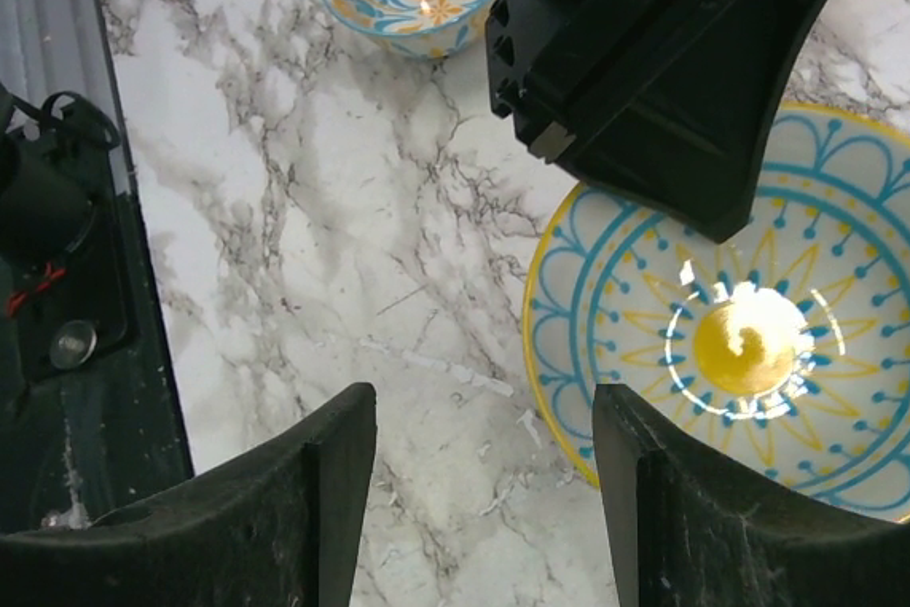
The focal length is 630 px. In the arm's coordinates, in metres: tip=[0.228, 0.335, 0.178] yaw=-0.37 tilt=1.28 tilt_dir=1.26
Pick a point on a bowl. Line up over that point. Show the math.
Bowl: at (834, 346)
Going straight down, the gripper lands at: (554, 484)
Error right in the image ≈ 0.099 m
Error up in the image ≈ 0.024 m
Image right, in the arm's axes = (cos(yaw), sin(yaw)) = (cos(-0.37), sin(-0.37)) = (0.932, -0.362)
Image up, in the arm's axes = (-sin(yaw), cos(yaw)) = (0.362, 0.932)
Move = error right * image right + error up * image up = 0.099 * (0.932, -0.362) + 0.024 * (0.362, 0.932) = (0.101, -0.013) m
New position = tip + move = (0.228, 0.335) + (0.101, -0.013) = (0.329, 0.322) m
Distance to move = sqrt(0.101^2 + (-0.013)^2) = 0.102 m
Already lined up (within 0.02 m)? 0.102 >= 0.02, so no
